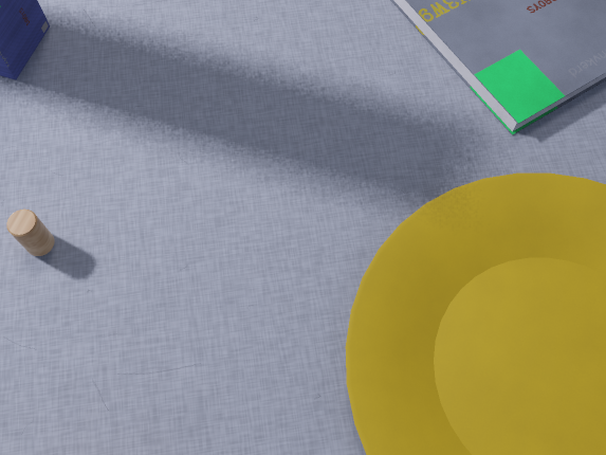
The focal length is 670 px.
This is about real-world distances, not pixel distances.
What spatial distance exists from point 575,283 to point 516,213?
56 millimetres

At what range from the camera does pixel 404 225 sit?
1.384 feet

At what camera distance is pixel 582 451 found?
381 mm

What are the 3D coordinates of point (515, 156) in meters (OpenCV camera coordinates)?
(0.146, -0.049, 0.465)

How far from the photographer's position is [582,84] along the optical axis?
0.471 metres

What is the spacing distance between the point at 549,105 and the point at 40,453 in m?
0.392

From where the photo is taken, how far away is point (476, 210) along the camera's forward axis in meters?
0.431

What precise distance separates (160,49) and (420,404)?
1.033 ft

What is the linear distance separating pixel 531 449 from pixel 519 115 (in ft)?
0.710

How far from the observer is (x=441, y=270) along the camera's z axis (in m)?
0.420

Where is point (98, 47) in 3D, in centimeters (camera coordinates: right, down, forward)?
(-15.4, -13.6, 50.4)

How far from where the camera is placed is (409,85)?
49.0 cm

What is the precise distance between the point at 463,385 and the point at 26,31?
387 millimetres

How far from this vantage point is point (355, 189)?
454 mm

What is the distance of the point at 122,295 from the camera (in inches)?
16.62

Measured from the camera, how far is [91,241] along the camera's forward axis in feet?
1.435

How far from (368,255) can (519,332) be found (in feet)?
0.337

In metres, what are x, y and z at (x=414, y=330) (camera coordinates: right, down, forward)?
(0.067, 0.062, 0.405)
